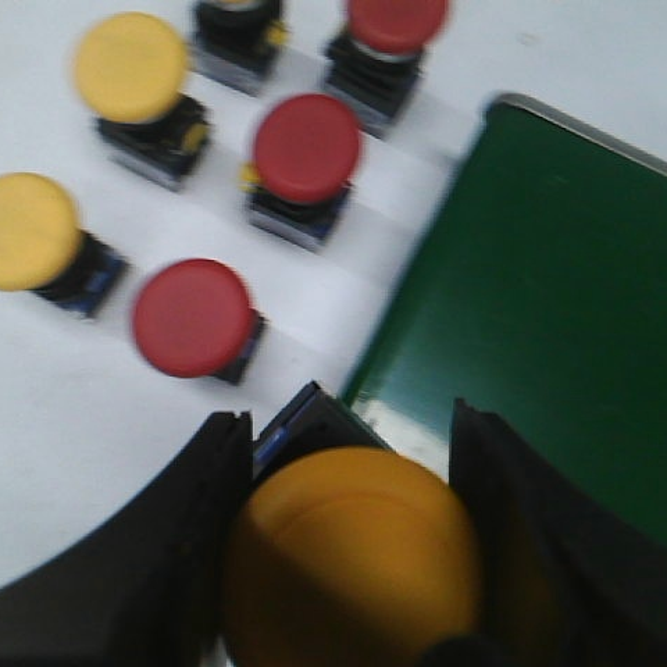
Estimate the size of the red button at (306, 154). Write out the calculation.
Real size ≈ 3.6 cm
Edge pixels: (306, 95), (306, 203)
Apparent size = 203 - 95 = 108 px
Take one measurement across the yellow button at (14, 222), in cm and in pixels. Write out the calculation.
Real size ≈ 3.7 cm
Edge pixels: (3, 175), (30, 288)
Apparent size = √((30 - 3)² + (288 - 175)²) = 116 px
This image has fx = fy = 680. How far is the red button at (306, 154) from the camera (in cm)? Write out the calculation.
Depth = focal length · real size / apparent size = 680 · 3.6 / 108 = 22.7 cm
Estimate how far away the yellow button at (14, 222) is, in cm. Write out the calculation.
Depth = focal length · real size / apparent size = 680 · 3.7 / 116 = 21.7 cm
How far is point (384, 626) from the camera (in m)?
0.09
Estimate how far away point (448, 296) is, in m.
0.22
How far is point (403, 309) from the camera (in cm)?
22.4
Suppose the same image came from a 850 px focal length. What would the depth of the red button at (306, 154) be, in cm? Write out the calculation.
Depth = focal length · real size / apparent size = 850 · 3.6 / 108 = 28.3 cm
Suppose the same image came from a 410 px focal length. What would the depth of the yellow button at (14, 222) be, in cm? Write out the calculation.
Depth = focal length · real size / apparent size = 410 · 3.7 / 116 = 13.1 cm
